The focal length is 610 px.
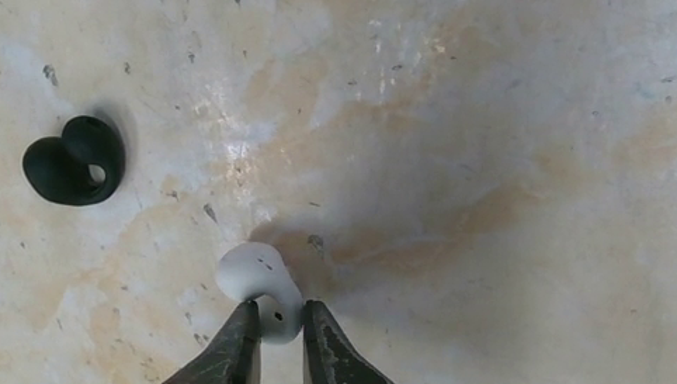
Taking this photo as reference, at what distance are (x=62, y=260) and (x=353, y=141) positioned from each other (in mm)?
104

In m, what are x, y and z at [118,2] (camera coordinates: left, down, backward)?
(0.053, -0.045, -0.145)

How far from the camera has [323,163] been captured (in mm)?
141

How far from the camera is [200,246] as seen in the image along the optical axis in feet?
0.529

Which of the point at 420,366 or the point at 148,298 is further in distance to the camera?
the point at 148,298

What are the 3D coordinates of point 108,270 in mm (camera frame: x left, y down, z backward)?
(69, 23, -176)

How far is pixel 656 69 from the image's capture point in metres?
0.113

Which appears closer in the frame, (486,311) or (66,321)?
(486,311)

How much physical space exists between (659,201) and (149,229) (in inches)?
4.83

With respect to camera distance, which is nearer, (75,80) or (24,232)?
(75,80)

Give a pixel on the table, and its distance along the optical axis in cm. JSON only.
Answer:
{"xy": [573, 99], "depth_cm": 11.9}

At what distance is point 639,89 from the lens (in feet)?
0.376

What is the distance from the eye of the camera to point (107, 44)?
15.0 centimetres

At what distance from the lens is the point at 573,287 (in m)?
0.131

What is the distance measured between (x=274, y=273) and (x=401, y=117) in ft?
0.159

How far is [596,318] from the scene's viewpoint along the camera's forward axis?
5.17 inches

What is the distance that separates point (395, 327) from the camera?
14.9 cm
